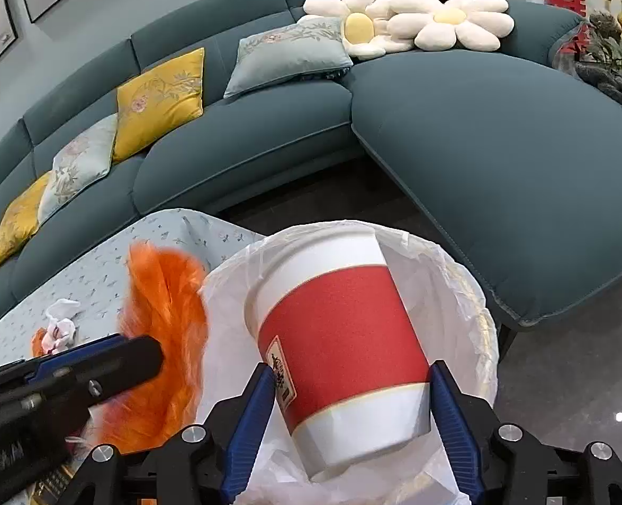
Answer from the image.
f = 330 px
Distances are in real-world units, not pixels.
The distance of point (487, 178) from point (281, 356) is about 41.8 cm.
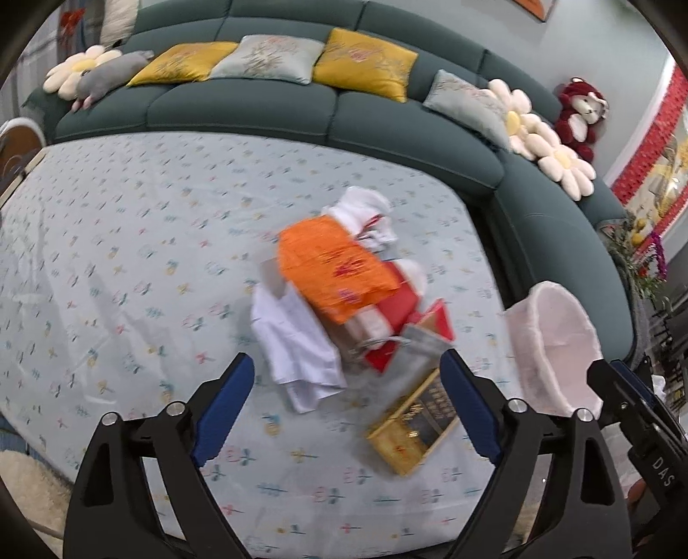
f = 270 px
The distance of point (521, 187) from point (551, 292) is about 64.3 cm.
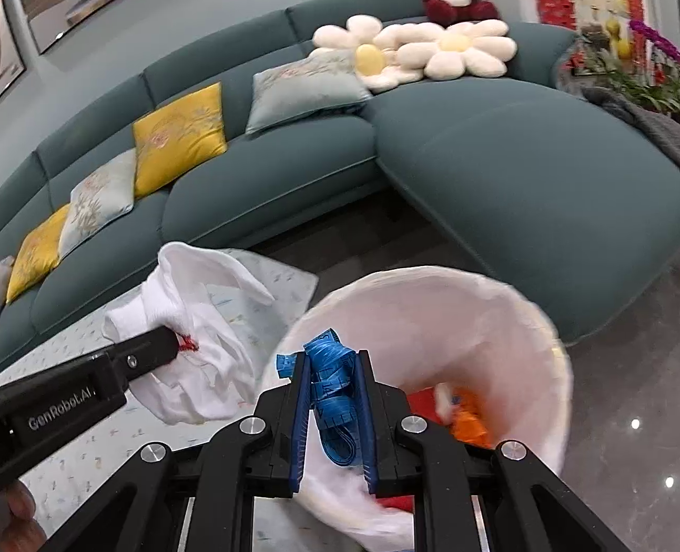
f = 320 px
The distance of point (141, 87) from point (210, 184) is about 81.1 cm.
